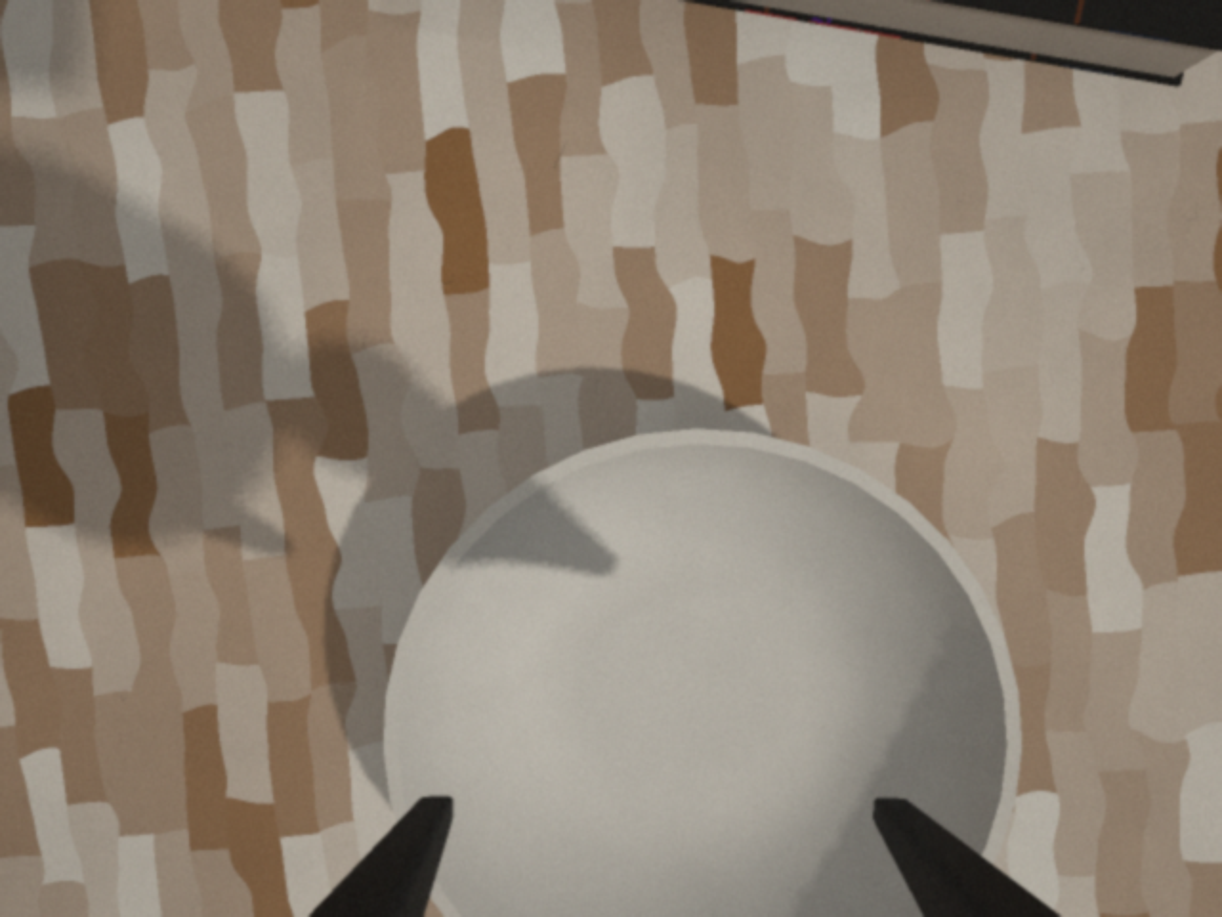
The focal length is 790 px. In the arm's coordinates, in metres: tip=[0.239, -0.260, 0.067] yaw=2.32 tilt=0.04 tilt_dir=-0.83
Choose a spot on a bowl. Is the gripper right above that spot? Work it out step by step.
Bowl: pixel (697, 688)
Going straight down, the gripper lands at: (653, 667)
Error right in the image ≈ 0.011 m
Error up in the image ≈ -0.005 m
Image right, in the arm's axes = (cos(yaw), sin(yaw)) = (cos(2.32), sin(2.32)) = (-0.681, 0.732)
Image up, in the arm's axes = (-sin(yaw), cos(yaw)) = (-0.732, -0.681)
Move = error right * image right + error up * image up = 0.011 * (-0.681, 0.732) + (-0.005) * (-0.732, -0.681) = (-0.004, 0.011) m
Goal = tip + move = (0.239, -0.260) + (-0.004, 0.011) = (0.235, -0.249) m
Length of the move = sqrt((-0.004)^2 + 0.011^2) = 0.012 m
Lined up (within 0.02 m)? 0.012 < 0.02, so yes
